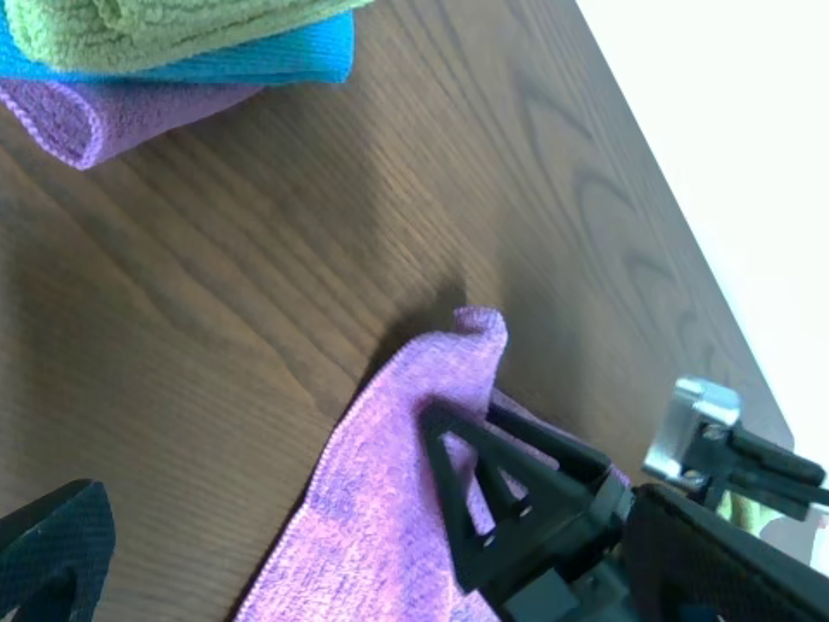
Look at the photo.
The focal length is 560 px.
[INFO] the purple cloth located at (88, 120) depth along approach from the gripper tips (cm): 10.2
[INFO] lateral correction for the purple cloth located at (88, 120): left
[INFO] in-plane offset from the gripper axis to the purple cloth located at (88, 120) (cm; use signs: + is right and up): (-8.0, 5.1)
